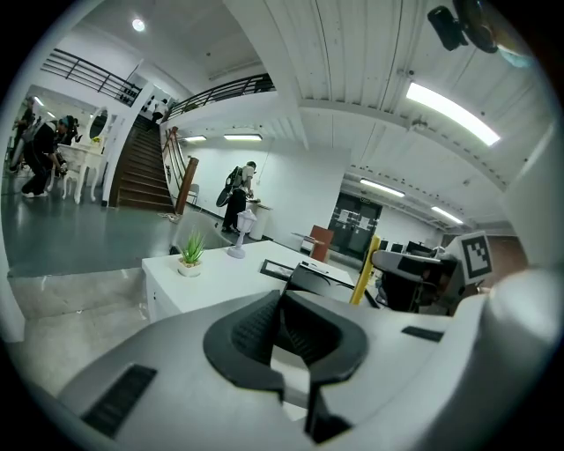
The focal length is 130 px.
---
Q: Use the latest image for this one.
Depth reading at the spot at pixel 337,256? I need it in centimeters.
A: 428 centimetres.
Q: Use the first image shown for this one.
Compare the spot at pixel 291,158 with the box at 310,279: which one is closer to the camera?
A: The box at 310,279.
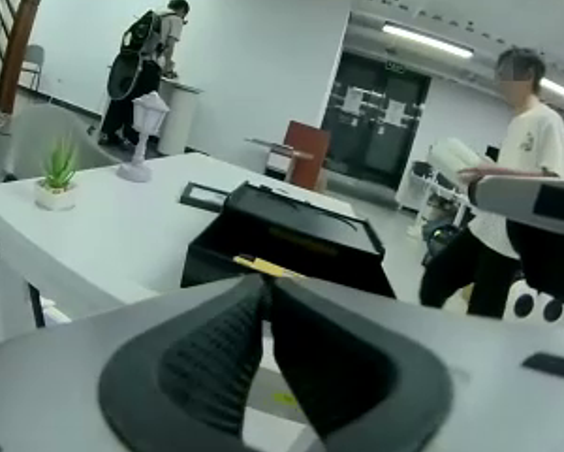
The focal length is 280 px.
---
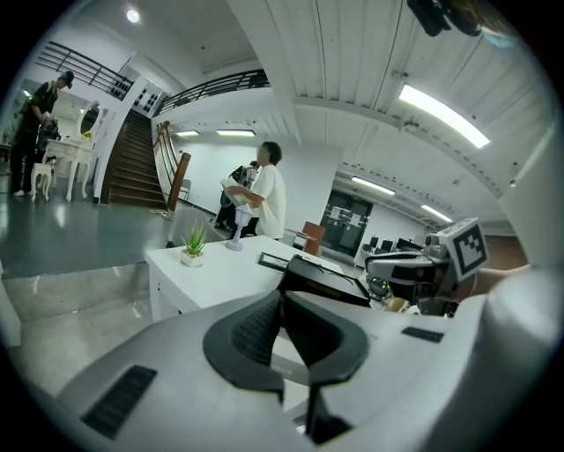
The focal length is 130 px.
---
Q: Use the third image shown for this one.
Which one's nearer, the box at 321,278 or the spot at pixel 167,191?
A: The box at 321,278.
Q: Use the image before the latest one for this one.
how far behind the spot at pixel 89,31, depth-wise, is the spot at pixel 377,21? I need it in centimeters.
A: 56 centimetres.
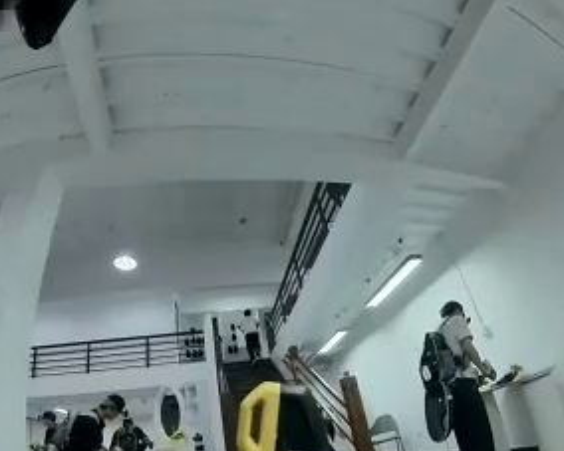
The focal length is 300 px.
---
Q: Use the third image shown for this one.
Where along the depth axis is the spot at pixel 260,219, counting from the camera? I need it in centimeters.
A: 116 centimetres.
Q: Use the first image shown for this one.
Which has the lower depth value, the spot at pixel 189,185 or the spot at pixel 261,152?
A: The spot at pixel 189,185.
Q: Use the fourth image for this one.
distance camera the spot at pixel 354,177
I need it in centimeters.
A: 230 centimetres.
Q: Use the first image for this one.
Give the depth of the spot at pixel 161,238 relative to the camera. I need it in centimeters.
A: 137 centimetres.
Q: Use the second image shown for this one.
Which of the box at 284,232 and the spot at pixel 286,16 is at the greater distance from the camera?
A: The spot at pixel 286,16.
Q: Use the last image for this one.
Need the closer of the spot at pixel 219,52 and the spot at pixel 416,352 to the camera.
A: The spot at pixel 219,52.
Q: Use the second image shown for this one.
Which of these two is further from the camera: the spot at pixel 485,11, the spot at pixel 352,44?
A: The spot at pixel 352,44.
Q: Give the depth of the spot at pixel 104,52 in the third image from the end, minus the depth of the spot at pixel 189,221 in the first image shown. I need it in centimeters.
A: 196 centimetres.
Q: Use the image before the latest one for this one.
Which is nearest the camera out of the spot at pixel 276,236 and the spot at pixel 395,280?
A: The spot at pixel 395,280.
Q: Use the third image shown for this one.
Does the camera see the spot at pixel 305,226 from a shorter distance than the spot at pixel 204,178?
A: Yes.
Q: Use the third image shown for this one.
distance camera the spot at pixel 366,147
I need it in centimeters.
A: 231 centimetres.
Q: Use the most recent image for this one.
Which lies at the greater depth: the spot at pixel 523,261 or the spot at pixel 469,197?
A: The spot at pixel 469,197.
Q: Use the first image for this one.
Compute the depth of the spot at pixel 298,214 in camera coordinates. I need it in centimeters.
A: 303 centimetres.
